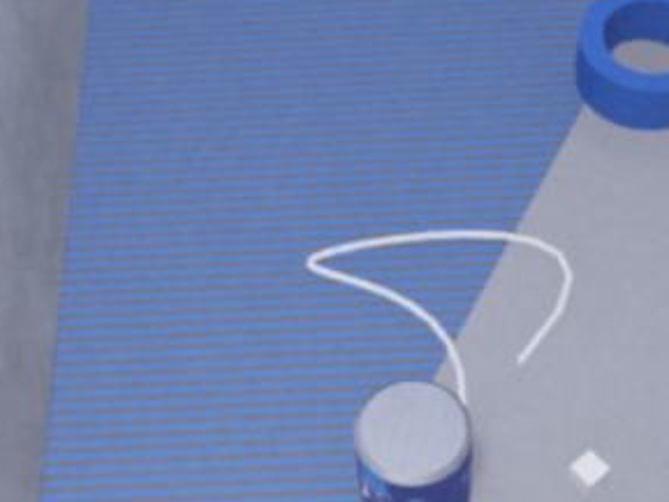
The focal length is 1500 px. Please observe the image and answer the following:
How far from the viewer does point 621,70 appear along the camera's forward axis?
115.1cm

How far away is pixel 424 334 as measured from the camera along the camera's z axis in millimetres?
1088

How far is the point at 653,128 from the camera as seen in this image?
1174mm

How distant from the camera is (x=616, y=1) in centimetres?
119.0

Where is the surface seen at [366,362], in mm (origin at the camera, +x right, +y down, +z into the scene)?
(23, 80, 1078)

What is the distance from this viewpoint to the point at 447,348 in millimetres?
1076

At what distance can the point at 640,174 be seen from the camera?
1154mm

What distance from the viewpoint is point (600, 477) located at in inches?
39.27

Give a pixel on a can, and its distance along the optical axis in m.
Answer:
(415, 463), 0.910 m

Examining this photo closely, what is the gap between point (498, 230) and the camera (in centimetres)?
113.4

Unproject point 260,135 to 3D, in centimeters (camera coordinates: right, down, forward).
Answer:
(-5.9, -9.2, 119.9)
